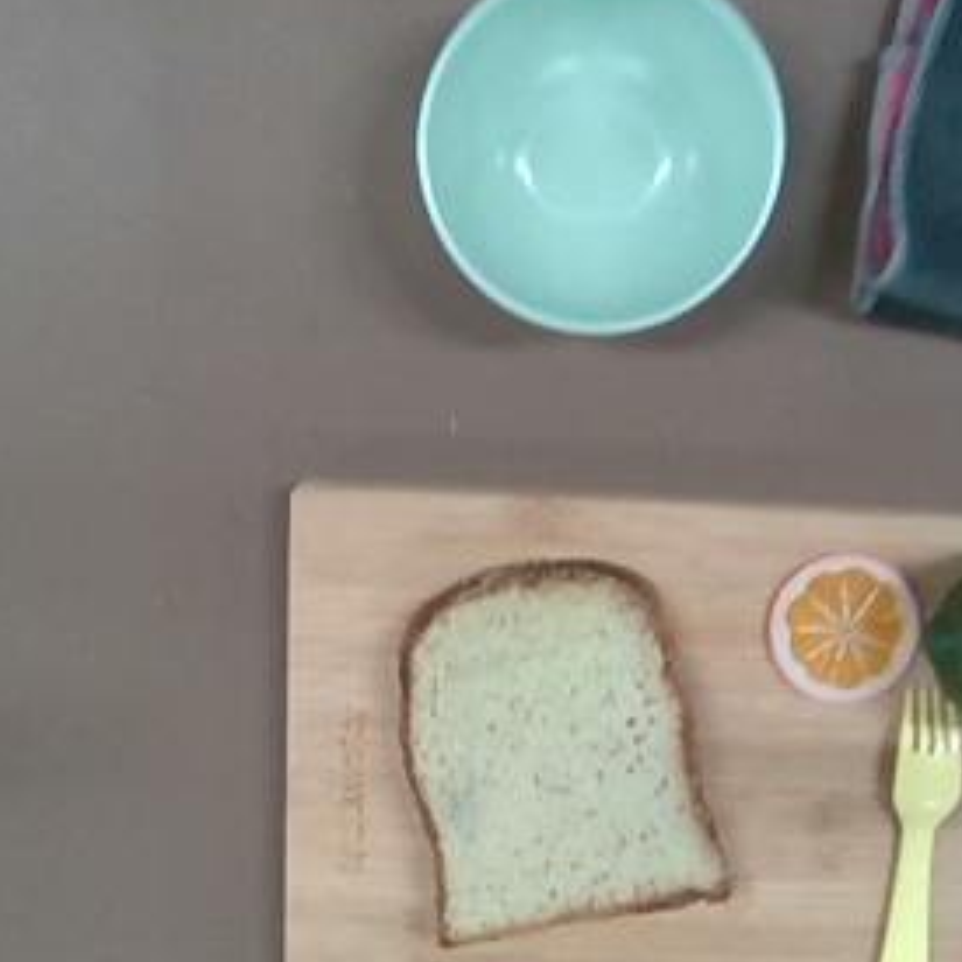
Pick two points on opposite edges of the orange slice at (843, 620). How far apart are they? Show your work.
True size ≈ 5.5 cm
Endpoints: (843, 557), (843, 701)
Apparent size = 701 - 557 = 144 px
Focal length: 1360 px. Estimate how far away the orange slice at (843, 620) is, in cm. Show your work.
Depth = focal length × true size / apparent size = 1360 × 5.5 / 144 = 51.9 cm
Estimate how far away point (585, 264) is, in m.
0.481
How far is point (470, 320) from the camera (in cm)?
50.6
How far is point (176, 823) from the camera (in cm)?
54.9
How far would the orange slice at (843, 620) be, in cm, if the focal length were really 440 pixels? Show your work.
Depth = focal length × true size / apparent size = 440 × 5.5 / 144 = 16.8 cm
